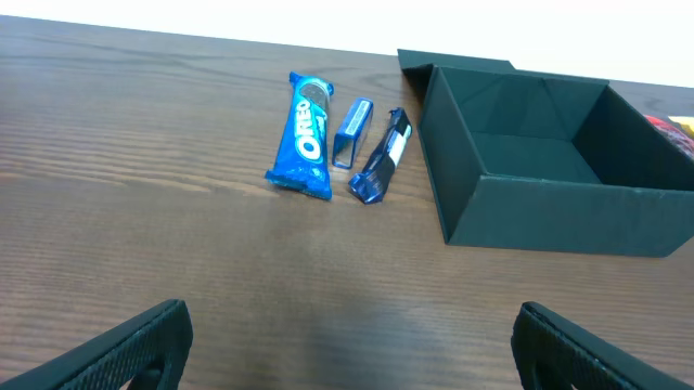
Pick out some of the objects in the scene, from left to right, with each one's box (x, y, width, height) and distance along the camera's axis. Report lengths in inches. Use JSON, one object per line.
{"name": "blue Oreo cookie pack", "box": [265, 72, 69, 127], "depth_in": 12.1}
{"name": "small blue box", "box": [333, 98, 40, 71], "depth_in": 13.2}
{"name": "dark blue snack bar", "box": [349, 107, 63, 97], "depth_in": 12.5}
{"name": "dark green box", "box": [400, 51, 294, 206], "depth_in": 15.8}

